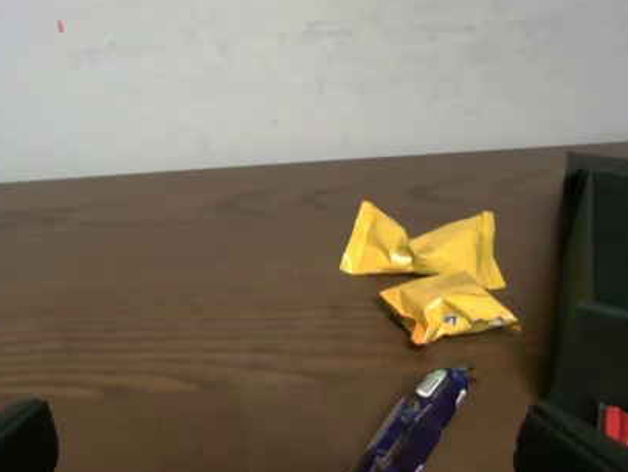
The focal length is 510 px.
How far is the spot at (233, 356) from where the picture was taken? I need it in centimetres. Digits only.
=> 33.1
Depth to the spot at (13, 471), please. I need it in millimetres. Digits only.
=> 78
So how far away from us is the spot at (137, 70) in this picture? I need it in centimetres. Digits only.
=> 54.6
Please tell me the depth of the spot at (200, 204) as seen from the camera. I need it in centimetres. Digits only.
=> 52.0
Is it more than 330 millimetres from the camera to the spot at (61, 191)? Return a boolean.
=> true
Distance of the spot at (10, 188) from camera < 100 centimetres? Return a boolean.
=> true
